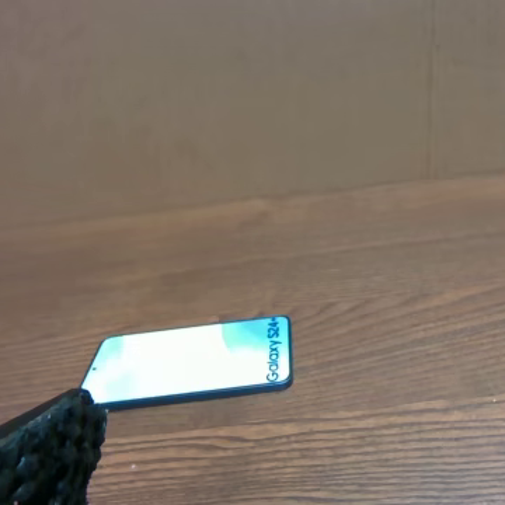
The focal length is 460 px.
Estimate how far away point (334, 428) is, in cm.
29.0
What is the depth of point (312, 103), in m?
0.57
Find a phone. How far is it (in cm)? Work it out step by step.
Position in the image: (222, 359)
Endpoints: (86, 376), (291, 351)
Size in pixels = sqrt((291 - 86)**2 + (376 - 351)**2) = 207 px
Actual size ~ 15.7 cm
Depth = focal length * actual size / size in pixels = 460 * 15.7 / 207 = 34.9 cm
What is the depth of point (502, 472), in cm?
25.2
